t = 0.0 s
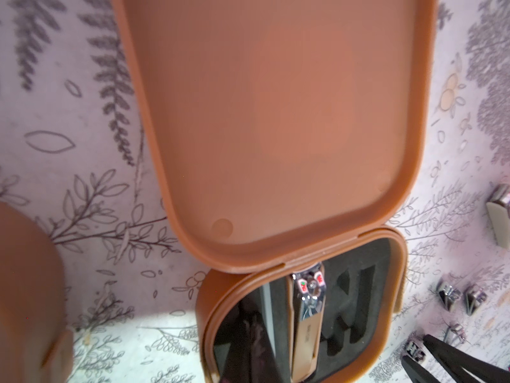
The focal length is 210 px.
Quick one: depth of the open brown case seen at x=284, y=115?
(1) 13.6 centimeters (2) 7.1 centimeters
2

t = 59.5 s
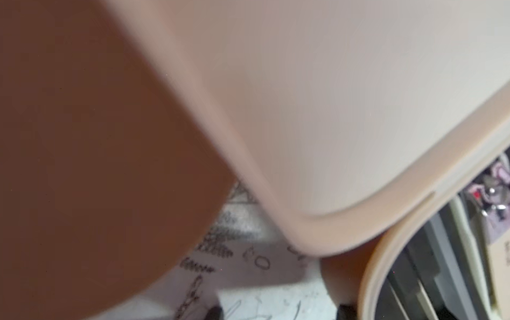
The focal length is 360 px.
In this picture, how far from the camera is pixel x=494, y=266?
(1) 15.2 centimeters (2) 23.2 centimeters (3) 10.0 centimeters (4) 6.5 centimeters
3

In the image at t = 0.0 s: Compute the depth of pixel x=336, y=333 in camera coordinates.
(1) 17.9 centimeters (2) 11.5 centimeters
2

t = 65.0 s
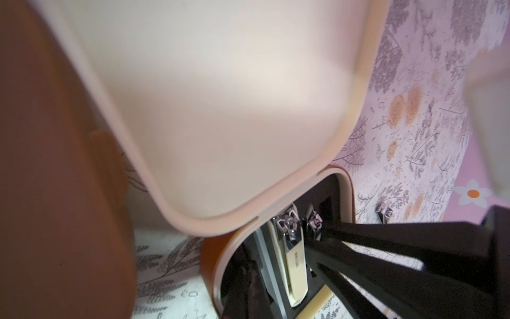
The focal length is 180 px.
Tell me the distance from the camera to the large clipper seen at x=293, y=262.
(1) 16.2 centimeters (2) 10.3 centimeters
2

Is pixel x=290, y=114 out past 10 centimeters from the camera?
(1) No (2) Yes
1

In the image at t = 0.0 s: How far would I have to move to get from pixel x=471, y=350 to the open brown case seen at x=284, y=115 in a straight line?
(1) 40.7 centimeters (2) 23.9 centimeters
1

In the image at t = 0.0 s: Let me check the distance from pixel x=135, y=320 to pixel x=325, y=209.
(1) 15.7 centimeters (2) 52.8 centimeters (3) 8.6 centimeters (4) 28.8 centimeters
3

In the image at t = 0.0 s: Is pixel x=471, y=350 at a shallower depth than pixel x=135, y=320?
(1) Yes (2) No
2

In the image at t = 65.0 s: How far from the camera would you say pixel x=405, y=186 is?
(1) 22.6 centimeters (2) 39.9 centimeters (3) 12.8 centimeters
1

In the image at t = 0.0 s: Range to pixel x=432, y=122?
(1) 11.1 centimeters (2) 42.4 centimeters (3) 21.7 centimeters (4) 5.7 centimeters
1

